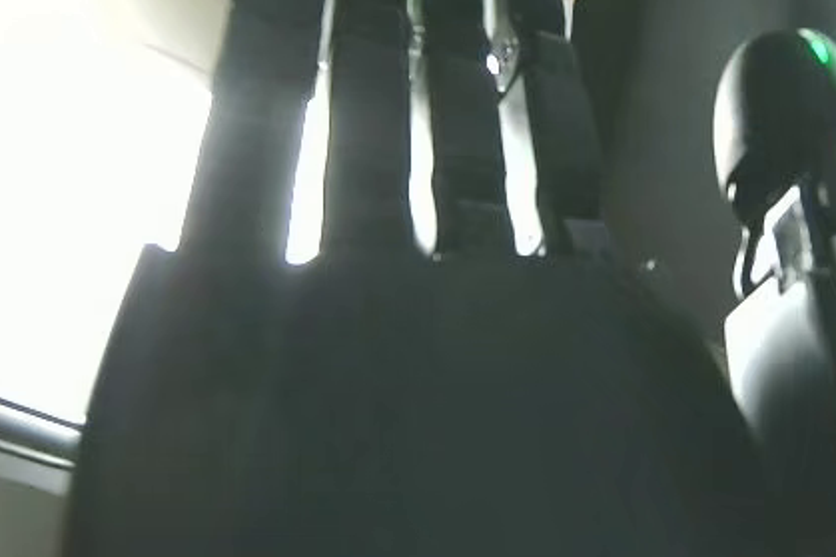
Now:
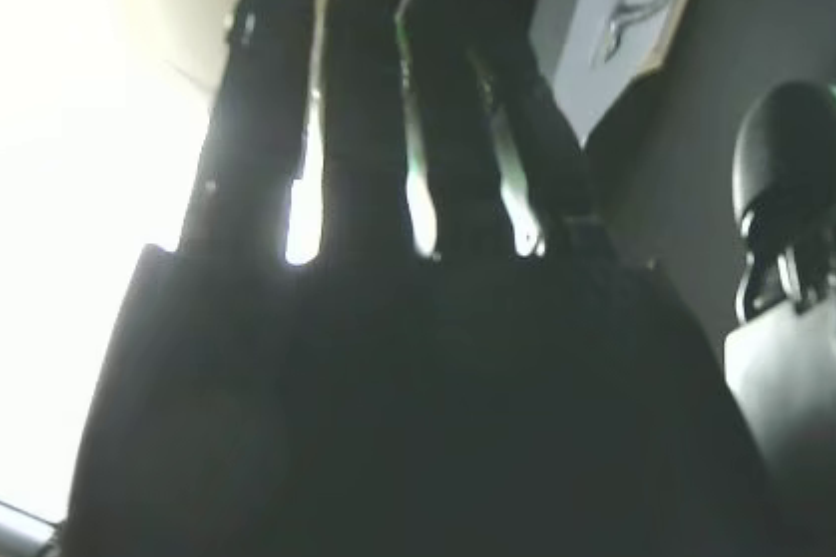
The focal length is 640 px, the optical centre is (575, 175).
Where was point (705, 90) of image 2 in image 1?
[668, 24]
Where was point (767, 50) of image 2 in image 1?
out of view
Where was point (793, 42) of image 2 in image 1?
out of view
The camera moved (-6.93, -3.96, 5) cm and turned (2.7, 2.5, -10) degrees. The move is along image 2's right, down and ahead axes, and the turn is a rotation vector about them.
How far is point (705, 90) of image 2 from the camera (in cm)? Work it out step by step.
Match in image 1: (668, 24)
Lens distortion: small
Without the rotation = (668, 24) rotated by (-2.7, -2.5, 10) degrees = (661, 72)
Shift in x = 661 - 705 = -44 px
Pixels from centre = 661 - 575 = 86 px
Depth = (focal length · move right - pixels from centre · move ahead) / shift = (640 · (-6.93) - 86 · 5) / (-44) = (-4435.2 - 430) / (-44) = -4865.2 / (-44) = 110.6 cm
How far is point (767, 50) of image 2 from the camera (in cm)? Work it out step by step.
Match in image 1: out of view, so can't triangulate
Depth by eye ≈ 105.3 cm
